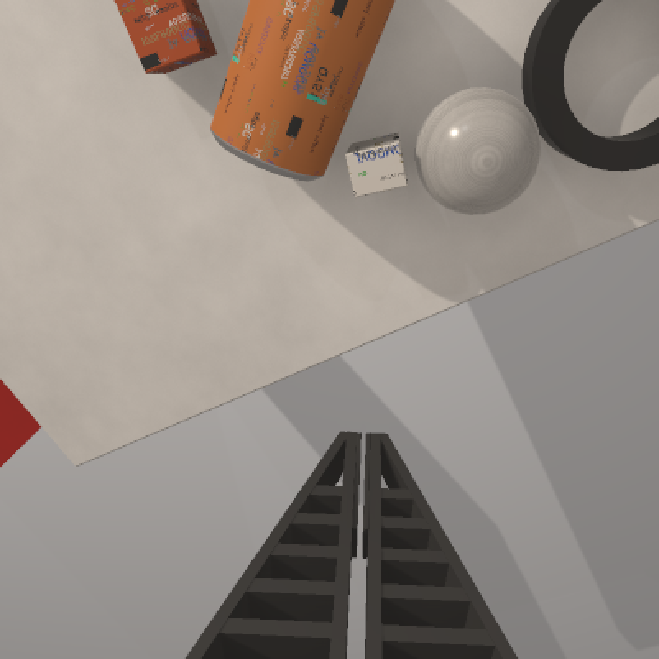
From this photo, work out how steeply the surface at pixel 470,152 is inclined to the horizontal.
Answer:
16 degrees
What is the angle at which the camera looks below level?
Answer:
64 degrees
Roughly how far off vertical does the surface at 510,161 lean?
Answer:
68 degrees
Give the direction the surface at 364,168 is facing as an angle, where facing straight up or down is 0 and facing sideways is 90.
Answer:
0 degrees
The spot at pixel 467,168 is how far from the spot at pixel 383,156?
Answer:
4 centimetres
